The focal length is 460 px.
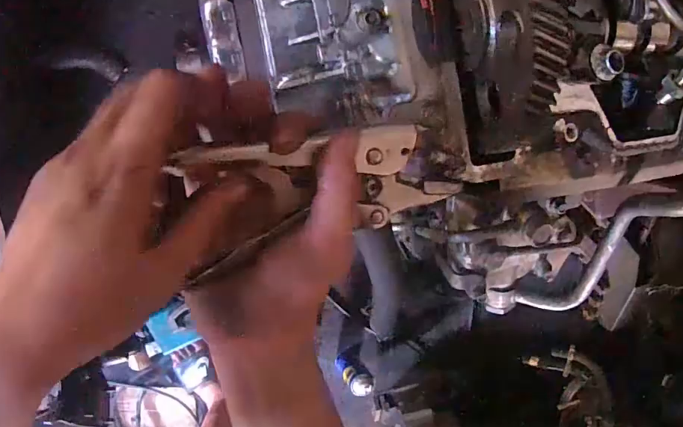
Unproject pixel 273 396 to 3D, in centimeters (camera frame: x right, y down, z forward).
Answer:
(-3.8, 10.2, 24.1)

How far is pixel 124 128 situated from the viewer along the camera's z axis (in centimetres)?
16.6

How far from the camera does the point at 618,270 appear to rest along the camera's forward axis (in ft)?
2.014

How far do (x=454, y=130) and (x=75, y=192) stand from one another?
197mm

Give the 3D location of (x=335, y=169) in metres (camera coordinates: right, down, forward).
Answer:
(-0.003, -0.021, 0.216)

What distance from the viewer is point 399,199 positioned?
0.251 meters

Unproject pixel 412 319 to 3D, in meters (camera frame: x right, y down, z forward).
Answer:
(0.191, 0.283, 1.202)

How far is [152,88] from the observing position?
17.2cm

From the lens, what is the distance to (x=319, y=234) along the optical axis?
0.221 metres

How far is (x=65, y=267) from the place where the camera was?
0.492 feet

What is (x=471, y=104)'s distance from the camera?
257 mm

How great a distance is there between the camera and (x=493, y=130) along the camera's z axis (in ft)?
0.853

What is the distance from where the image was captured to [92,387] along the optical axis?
53.7 centimetres
